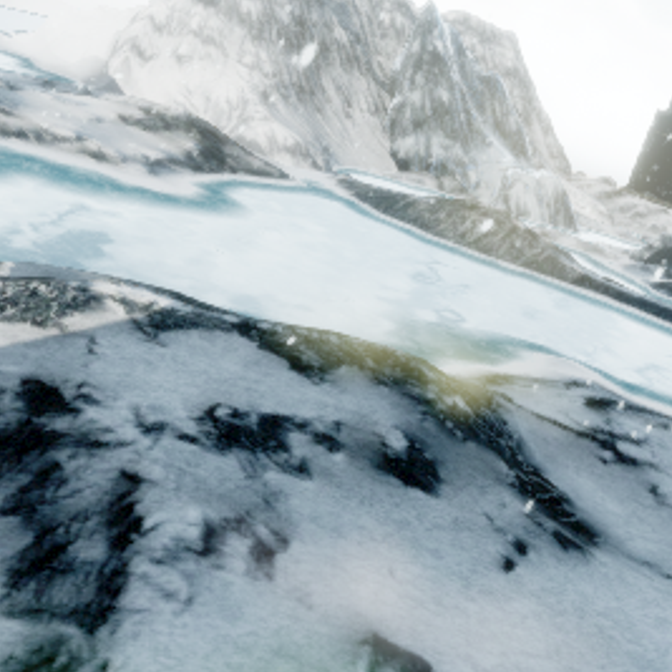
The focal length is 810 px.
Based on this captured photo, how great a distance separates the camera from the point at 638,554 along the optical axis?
20.0ft

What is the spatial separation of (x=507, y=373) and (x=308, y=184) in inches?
439

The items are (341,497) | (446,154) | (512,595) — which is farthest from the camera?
(446,154)

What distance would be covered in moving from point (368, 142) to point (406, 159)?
1.35 m

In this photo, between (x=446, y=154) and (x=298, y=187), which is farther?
(x=446, y=154)

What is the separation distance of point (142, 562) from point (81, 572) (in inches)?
11.2

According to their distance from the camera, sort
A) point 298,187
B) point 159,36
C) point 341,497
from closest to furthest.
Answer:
point 341,497 → point 298,187 → point 159,36

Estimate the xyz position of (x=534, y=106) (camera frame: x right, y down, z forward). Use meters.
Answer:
(8.81, -9.70, 36.20)

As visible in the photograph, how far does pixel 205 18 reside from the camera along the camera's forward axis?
24712mm

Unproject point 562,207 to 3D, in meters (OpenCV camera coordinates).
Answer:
(7.49, -4.07, 26.59)

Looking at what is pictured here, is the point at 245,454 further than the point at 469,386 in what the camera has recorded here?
No

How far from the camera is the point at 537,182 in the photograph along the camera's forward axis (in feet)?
87.8

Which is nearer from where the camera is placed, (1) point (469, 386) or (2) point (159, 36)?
(1) point (469, 386)

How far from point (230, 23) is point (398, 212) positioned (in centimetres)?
932

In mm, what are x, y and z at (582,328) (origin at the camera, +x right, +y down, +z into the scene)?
(4758, -111, 15179)

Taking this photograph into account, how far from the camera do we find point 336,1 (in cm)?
3068

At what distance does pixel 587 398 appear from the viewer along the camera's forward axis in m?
9.43

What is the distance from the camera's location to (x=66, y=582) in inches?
154

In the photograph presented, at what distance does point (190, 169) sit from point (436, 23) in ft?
54.9

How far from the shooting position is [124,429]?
5137 mm

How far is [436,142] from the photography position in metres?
28.0

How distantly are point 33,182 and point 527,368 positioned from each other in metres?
8.38

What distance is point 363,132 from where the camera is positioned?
91.6 ft
